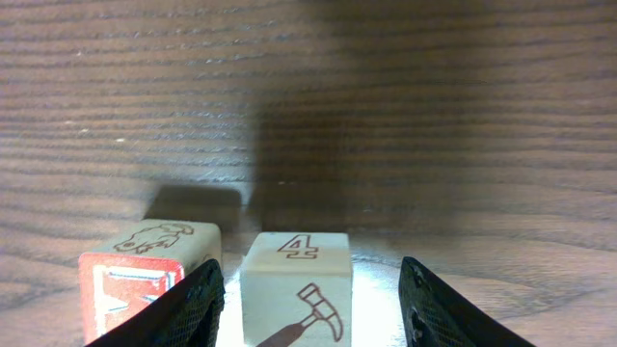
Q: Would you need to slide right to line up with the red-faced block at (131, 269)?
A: no
